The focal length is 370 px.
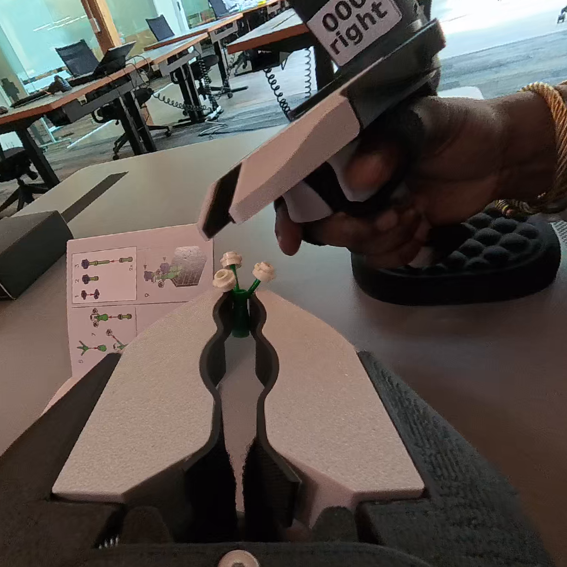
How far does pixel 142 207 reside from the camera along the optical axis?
0.518m

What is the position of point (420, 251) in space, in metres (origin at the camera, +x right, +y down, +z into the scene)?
(0.077, -0.016, 0.227)

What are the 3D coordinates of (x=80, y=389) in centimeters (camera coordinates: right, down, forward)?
(-4.6, 2.4, 7.7)

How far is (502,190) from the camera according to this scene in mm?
222

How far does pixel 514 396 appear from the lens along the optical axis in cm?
18.8

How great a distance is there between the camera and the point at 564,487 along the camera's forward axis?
0.152 metres

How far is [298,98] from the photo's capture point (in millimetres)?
3974

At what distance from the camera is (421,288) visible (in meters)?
0.247

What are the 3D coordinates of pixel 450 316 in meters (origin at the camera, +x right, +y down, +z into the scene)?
(0.100, 0.022, 0.239)

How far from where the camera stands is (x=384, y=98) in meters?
0.150

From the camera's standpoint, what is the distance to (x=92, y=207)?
0.569 meters

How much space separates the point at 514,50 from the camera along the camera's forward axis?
3476 mm
